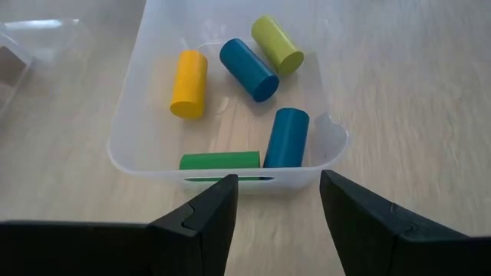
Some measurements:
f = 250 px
If the yellow block at [189, 83] and the yellow-green cylinder at [284, 54] were packed in a box in reverse order from how the photo shows them, which side would the yellow block at [189, 83] be on, right or left?
right
Tapping the yellow block at [189, 83] on its right side as the camera sees it: will that move the yellow block at [189, 83] away from the yellow-green cylinder at [284, 54]?
yes
